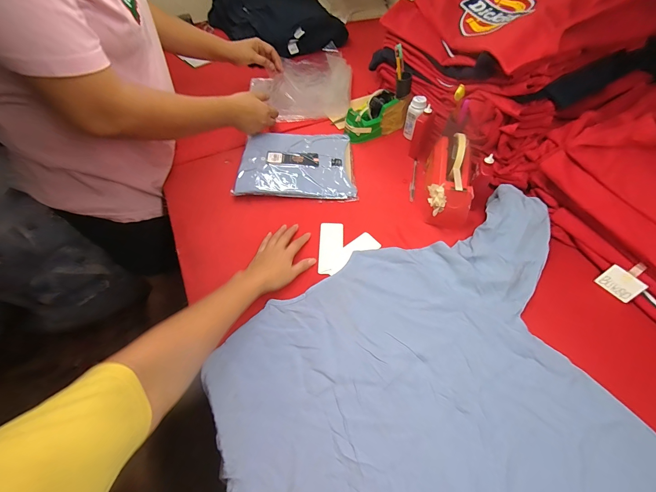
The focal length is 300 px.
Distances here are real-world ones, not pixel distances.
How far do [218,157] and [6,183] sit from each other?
0.71m

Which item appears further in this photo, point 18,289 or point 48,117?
point 18,289

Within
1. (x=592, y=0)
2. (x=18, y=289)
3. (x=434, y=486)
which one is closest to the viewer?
(x=434, y=486)

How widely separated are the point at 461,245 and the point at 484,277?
73 mm

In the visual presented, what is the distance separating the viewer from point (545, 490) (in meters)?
0.37

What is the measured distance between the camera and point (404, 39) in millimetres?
802

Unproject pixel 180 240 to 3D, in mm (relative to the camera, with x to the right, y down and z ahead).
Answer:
(-294, -12, 597)

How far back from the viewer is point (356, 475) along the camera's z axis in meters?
0.38

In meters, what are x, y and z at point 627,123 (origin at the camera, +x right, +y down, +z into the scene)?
(0.491, -0.200, 0.489)

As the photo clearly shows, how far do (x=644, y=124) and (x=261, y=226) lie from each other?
0.69 meters

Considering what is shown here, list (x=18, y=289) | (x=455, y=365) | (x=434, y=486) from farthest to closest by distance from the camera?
1. (x=18, y=289)
2. (x=455, y=365)
3. (x=434, y=486)

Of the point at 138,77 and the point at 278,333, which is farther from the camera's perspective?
the point at 138,77

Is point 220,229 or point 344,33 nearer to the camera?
point 220,229

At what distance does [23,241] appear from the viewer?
100.8 cm

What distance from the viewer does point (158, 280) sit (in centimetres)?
90.9

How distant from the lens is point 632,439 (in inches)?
15.68

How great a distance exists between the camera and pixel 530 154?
588mm

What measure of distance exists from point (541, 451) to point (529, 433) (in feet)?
0.07

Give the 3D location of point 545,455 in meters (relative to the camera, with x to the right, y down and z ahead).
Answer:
(0.285, 0.275, 0.392)

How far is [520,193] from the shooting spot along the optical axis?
0.59m

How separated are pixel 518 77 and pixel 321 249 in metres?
0.48

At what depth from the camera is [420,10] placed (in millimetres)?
785

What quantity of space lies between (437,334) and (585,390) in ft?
0.70
